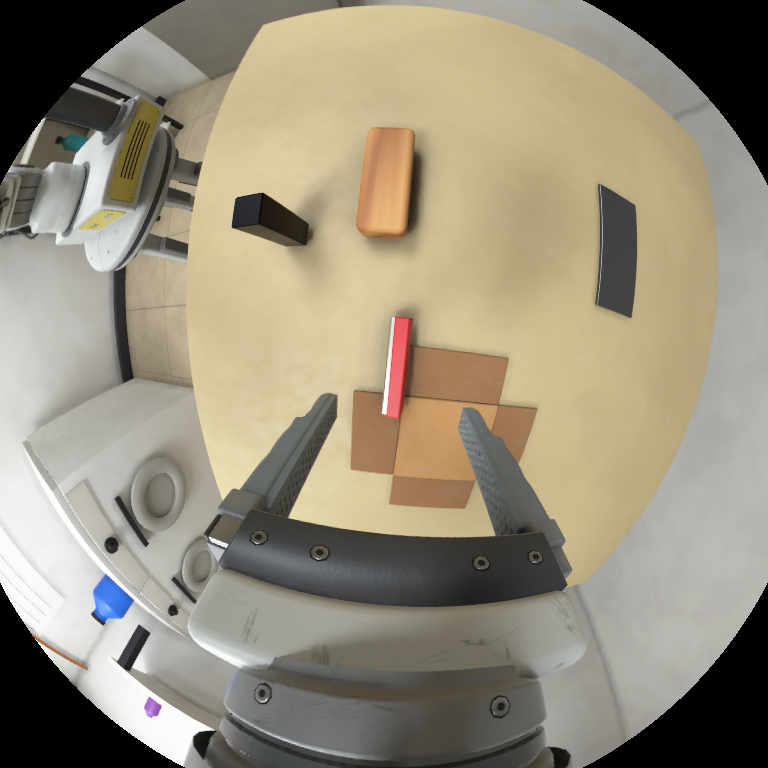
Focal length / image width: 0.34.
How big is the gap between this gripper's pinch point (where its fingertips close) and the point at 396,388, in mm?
111

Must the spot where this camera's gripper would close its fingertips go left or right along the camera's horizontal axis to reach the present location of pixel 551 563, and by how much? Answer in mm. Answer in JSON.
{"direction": "right", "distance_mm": 32}

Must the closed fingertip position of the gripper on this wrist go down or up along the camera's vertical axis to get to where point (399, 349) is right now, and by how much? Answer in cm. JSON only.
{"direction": "up", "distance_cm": 5.4}

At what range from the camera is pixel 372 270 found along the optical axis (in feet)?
0.871

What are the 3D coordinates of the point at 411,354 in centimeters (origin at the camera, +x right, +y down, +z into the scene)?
(3.1, -3.3, 28.9)

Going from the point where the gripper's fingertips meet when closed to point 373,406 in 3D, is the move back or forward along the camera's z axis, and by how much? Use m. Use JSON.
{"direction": "forward", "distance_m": 0.146}

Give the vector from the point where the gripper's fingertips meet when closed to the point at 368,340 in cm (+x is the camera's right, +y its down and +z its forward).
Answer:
(-2.7, -6.8, 12.5)

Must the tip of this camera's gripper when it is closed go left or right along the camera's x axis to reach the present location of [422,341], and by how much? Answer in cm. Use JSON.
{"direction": "right", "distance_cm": 3.3}

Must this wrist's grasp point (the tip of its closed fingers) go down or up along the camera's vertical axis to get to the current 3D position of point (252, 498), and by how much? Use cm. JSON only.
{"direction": "down", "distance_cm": 1.7}

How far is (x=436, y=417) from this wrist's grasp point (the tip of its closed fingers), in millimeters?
155

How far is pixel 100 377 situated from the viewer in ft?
3.234

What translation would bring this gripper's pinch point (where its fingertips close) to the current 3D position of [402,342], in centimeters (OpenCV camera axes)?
(0.9, -6.1, 9.6)

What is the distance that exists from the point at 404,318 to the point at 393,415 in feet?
0.346

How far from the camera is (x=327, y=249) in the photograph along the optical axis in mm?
260

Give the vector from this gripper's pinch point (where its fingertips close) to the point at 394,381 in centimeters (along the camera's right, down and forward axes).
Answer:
(0.1, -2.1, 10.9)

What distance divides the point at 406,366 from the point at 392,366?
16 millimetres

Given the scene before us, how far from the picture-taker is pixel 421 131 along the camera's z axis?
0.202 metres

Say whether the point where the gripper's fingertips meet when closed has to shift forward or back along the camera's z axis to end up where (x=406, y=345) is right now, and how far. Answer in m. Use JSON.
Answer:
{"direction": "forward", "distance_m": 0.096}

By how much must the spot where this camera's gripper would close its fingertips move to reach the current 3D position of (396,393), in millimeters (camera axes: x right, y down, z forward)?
(4, -8, 112)

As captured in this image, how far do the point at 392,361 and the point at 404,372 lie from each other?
0.056 feet
